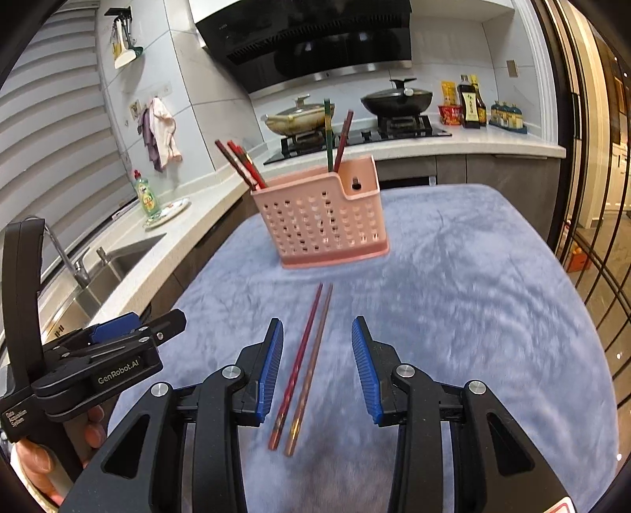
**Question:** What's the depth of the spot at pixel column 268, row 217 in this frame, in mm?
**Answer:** The depth is 369mm.

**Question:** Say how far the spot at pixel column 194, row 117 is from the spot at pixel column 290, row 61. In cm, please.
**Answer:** ~58.5cm

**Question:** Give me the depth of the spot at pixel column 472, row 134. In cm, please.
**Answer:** That's 73.3cm.

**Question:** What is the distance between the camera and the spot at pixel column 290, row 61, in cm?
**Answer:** Looks like 89.6cm.

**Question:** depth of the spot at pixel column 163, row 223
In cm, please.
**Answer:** The camera is 69.2cm from the spot at pixel column 163, row 223.

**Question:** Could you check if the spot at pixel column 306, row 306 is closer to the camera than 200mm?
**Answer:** No.

